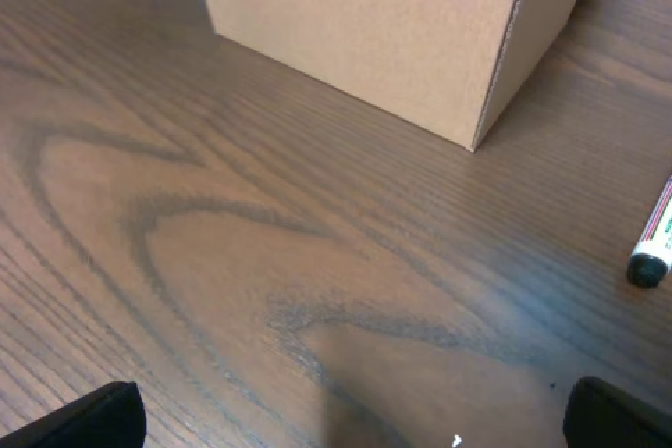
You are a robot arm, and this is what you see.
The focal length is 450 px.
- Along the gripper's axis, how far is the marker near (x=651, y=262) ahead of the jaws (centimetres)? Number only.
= 10
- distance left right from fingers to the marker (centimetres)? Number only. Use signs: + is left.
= -13
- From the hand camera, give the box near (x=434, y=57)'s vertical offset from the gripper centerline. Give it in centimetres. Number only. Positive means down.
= -6
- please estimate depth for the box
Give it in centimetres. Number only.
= 21
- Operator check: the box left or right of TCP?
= right
